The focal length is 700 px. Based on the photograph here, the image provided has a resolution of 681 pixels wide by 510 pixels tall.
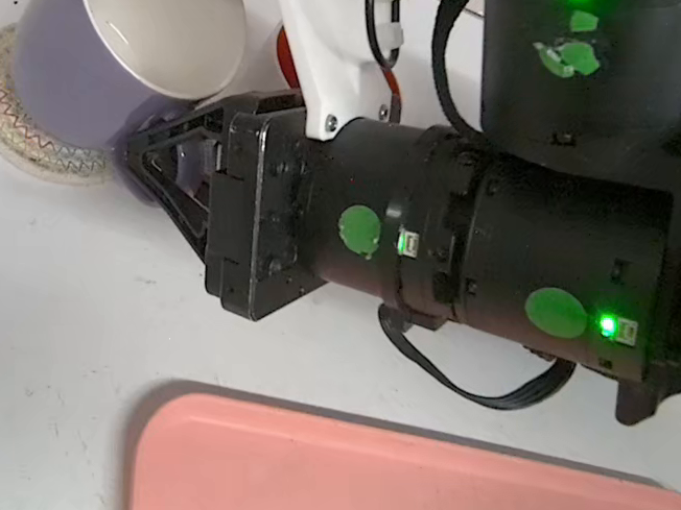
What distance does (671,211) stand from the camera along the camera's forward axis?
19.8cm

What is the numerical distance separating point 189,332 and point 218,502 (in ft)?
0.256

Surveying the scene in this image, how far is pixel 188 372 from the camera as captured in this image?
35.4cm

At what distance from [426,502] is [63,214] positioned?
0.238 m

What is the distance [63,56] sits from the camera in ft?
0.905

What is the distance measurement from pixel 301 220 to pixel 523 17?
3.78 inches

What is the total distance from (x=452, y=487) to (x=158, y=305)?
187 mm

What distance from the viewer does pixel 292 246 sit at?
0.811 feet

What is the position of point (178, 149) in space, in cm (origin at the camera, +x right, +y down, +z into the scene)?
(-7.1, -4.2, 29.3)

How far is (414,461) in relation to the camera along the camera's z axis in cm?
41.2

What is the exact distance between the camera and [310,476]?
368 mm

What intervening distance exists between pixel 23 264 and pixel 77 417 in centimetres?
7.4

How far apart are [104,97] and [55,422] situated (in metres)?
0.138

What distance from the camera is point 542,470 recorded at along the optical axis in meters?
0.454

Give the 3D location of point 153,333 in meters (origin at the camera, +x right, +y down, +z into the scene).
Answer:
(-0.097, 0.037, 0.351)

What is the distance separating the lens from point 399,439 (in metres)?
0.400

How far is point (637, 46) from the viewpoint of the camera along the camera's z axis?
17.3 cm

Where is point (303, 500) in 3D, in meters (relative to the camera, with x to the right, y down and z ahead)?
(-0.022, 0.111, 0.361)
